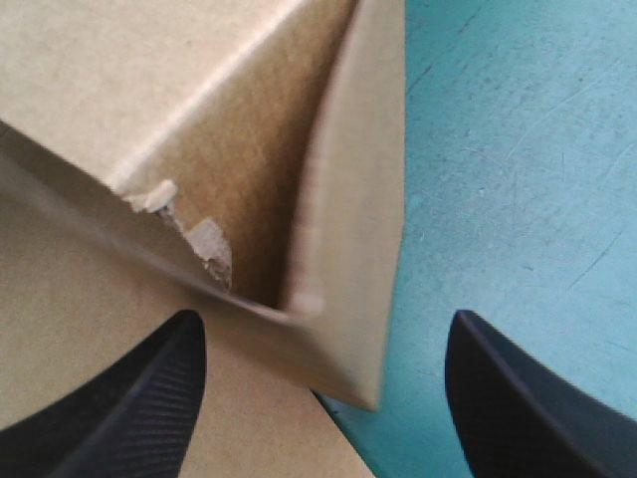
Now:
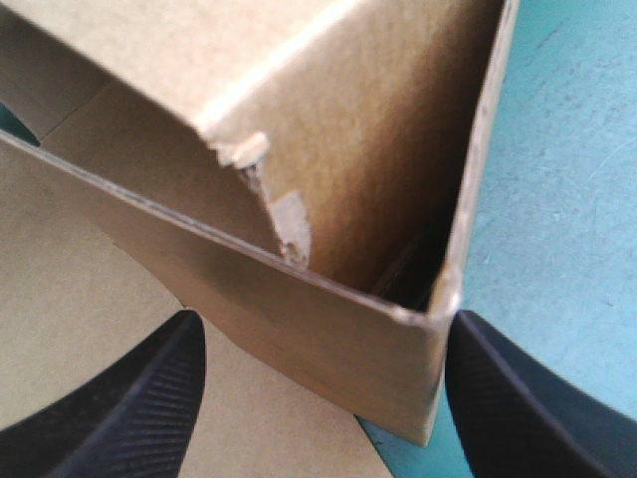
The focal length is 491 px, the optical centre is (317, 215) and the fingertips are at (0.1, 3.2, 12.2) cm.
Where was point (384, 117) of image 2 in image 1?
[285, 140]
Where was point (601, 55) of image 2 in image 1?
[516, 37]
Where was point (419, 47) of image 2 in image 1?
[308, 79]
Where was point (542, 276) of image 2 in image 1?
[471, 248]
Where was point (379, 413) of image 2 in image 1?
[324, 387]
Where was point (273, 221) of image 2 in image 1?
[192, 245]
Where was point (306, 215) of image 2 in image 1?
[223, 234]
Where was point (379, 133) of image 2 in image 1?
[283, 154]
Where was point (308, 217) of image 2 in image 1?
[225, 235]
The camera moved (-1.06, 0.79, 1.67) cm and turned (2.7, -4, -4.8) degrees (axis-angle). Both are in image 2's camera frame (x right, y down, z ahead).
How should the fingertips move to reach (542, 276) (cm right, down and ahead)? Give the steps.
In image 1: (471, 248)
Lens distortion: small
Corrected for the turn = (471, 248) rotated by (-2.7, 4, 4.8) degrees = (506, 287)
Shift in x = 506 − 542 = -36 px
Pixels from centre = 506 − 317 = 189 px
Depth = (focal length × move right − pixels from centre × move ahead) / shift = (491 × (-1.06) − 189 × 1.67) / (-36) = (-520.46 − 315.63) / (-36) = -836.09 / (-36) = 23.2 cm
Right of the camera ≈ 10.5 cm
Down from the camera ≈ 2.8 cm
Offset = (right, down, depth) − fingertips = (10.5, 2.8, 23.2) − (0.1, 3.2, 12.2) = (10.4, -0.4, 11.0) cm
Would closing now pinch that exact spot? no
